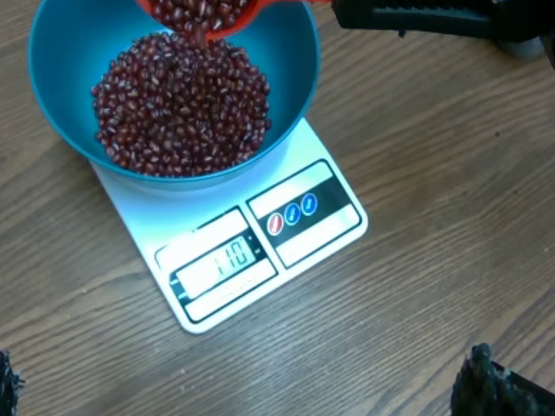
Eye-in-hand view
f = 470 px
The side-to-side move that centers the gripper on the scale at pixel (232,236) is 6 mm to the left.
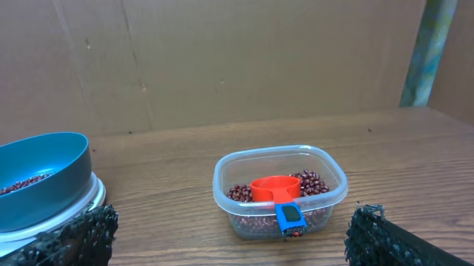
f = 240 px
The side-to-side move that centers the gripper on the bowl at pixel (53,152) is 305 mm to the left.
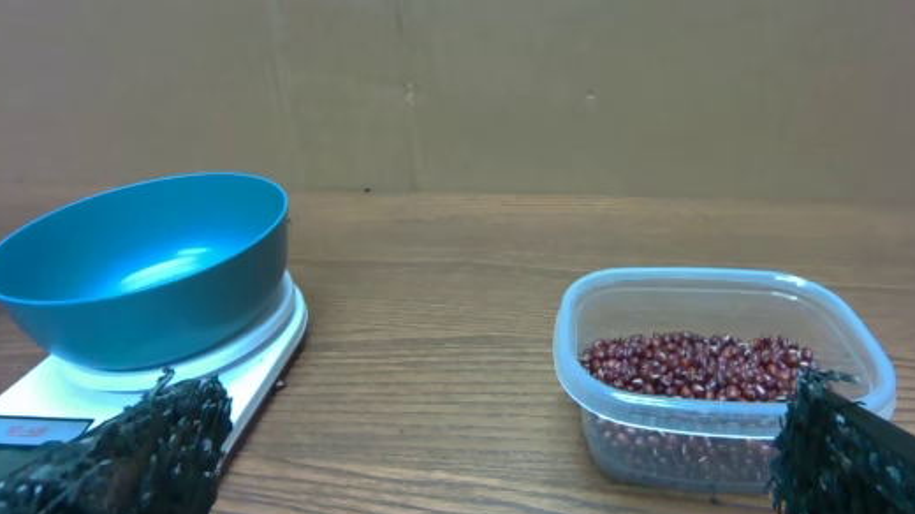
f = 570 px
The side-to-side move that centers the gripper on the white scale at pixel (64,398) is 264 mm to the left.
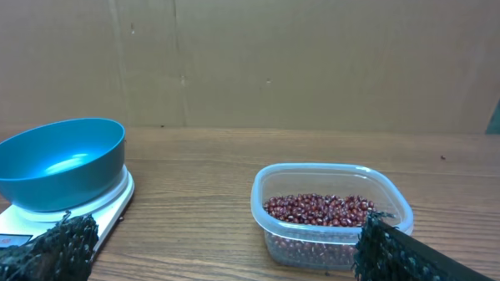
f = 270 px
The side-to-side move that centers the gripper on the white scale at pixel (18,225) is 264 mm to the left.
